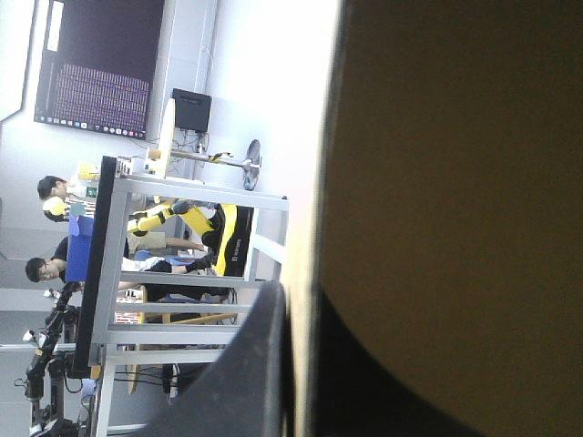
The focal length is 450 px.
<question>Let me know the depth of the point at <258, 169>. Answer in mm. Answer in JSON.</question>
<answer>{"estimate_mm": 3384}</answer>
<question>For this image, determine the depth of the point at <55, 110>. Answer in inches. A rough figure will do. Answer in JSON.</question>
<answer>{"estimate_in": 178}</answer>
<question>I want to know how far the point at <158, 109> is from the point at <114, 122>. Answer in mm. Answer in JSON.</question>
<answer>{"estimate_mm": 471}</answer>
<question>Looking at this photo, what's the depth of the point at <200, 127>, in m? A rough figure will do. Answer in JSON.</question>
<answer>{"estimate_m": 4.66}</answer>
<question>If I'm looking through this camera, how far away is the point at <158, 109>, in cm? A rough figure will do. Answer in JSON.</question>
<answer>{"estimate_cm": 484}</answer>
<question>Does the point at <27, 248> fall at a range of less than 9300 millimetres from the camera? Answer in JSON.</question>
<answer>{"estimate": true}</answer>
